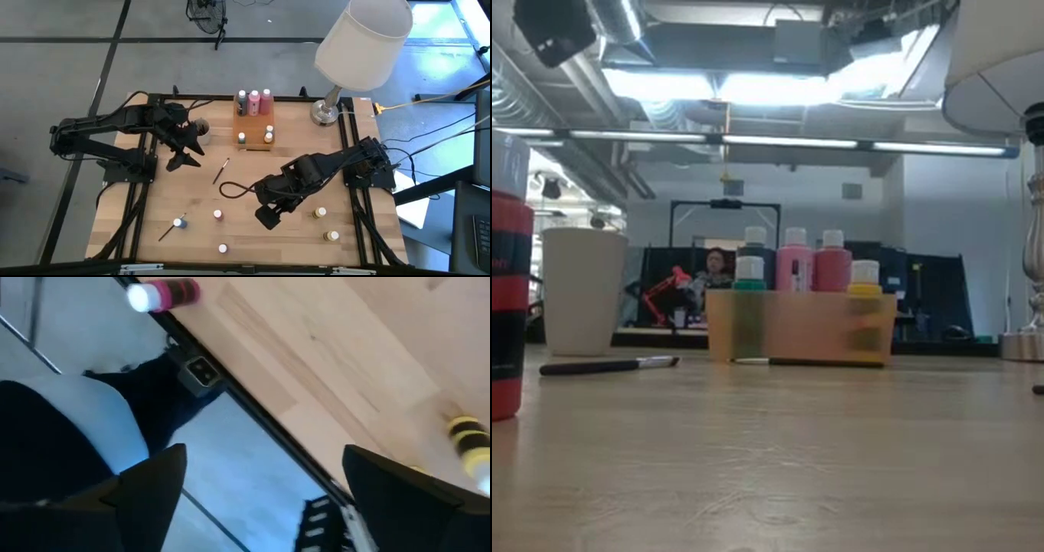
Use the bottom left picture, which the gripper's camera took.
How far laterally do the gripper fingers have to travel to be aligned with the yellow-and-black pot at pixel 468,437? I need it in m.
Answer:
Right by 0.220 meters.
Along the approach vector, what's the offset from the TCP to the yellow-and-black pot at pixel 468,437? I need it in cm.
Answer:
13.4 centimeters.
